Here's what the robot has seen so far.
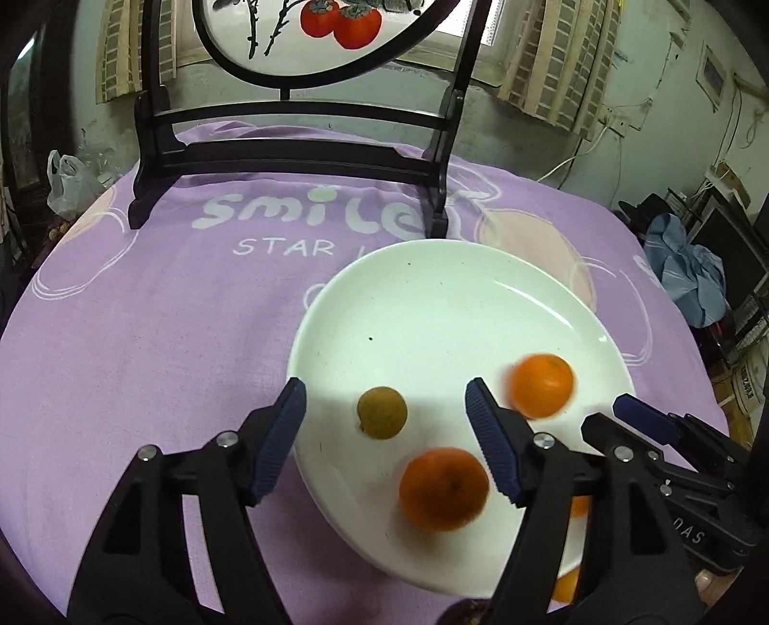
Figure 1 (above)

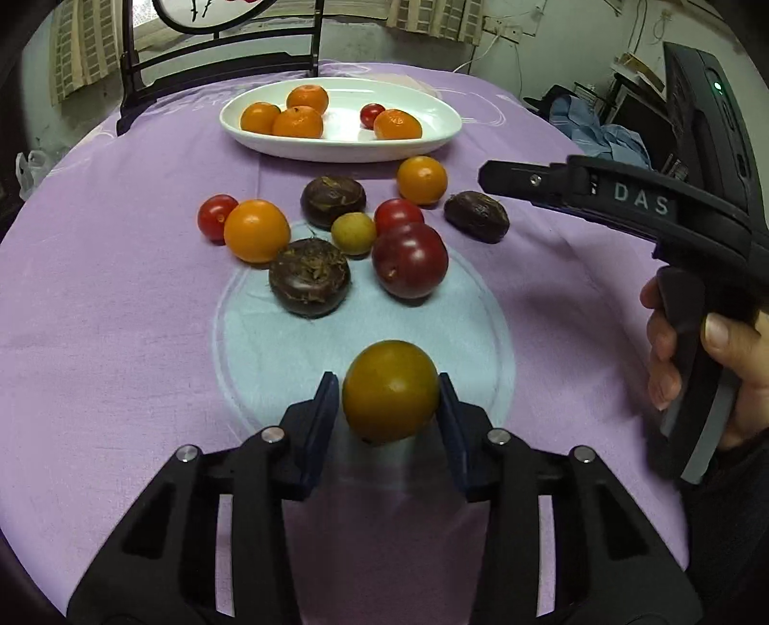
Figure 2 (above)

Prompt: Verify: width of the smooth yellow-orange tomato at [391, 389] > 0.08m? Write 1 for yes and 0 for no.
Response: 0

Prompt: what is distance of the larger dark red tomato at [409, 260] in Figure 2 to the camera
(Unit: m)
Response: It's about 0.138m away.

